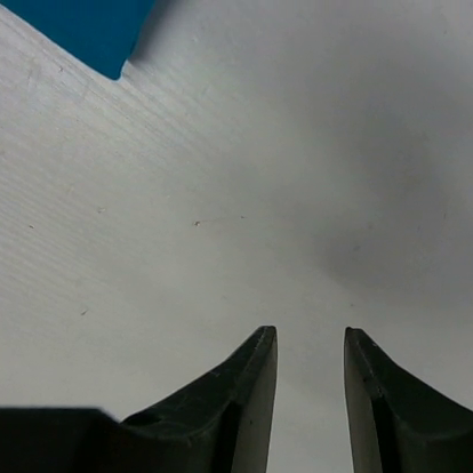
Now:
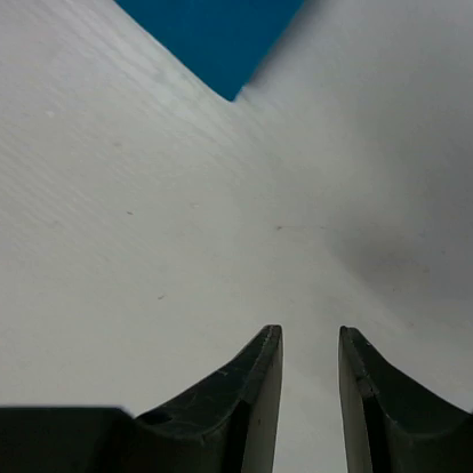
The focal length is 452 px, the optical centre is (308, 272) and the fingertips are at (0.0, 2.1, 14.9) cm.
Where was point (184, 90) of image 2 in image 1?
[65, 84]
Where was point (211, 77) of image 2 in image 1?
[88, 53]
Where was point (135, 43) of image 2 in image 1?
out of view
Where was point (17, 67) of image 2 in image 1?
out of view
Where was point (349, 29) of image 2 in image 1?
[234, 0]
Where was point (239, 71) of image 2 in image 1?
[117, 42]
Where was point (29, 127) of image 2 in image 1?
out of view
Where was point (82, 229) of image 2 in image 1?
out of view
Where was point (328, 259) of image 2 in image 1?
[260, 253]
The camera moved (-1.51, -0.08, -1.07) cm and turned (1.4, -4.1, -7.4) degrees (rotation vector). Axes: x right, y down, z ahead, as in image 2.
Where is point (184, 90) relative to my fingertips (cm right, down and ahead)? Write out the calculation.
In image 1: (65, 84)
Lens distortion: small
Corrected for the turn = (65, 84) rotated by (-1.4, 4.1, 7.4) degrees = (131, 76)
Parallax in x = 131 - 184 = -53 px
Pixels from centre = 131 - 308 = -177 px
Depth = (focal length * move right - pixels from centre * move ahead) / parallax = (452 * (-1.51) - (-177) * (-1.07)) / (-53) = (-682.52 - 189.39) / (-53) = -871.91 / (-53) = 16.5 cm
Right of the camera = (x - centre x) * depth / focal length = (184 - 308) * 16.5 / 452 = -4.5 cm
Down from the camera = (y - centre y) * depth / focal length = (90 - 272) * 16.5 / 452 = -6.6 cm
Offset = (right, down, depth) - fingertips = (-4.5, -6.6, 16.5) - (0.0, 2.1, 14.9) = (-4.5, -8.7, 1.6) cm
If I closed now, would that point be between the fingertips? no
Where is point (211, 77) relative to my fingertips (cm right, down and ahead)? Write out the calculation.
In image 1: (88, 53)
Lens distortion: small
Corrected for the turn = (88, 53) rotated by (-1.4, 4.1, 7.4) degrees = (157, 49)
Parallax in x = 157 - 211 = -54 px
Pixels from centre = 157 - 308 = -151 px
Depth = (focal length * move right - pixels from centre * move ahead) / parallax = (452 * (-1.51) - (-151) * (-1.07)) / (-54) = (-682.52 - 161.57) / (-54) = -844.09 / (-54) = 15.6 cm
Right of the camera = (x - centre x) * depth / focal length = (211 - 308) * 15.6 / 452 = -3.3 cm
Down from the camera = (y - centre y) * depth / focal length = (77 - 272) * 15.6 / 452 = -6.7 cm
Offset = (right, down, depth) - fingertips = (-3.3, -6.7, 15.6) - (0.0, 2.1, 14.9) = (-3.3, -8.8, 0.7) cm
If I closed now, would that point be between the fingertips? no
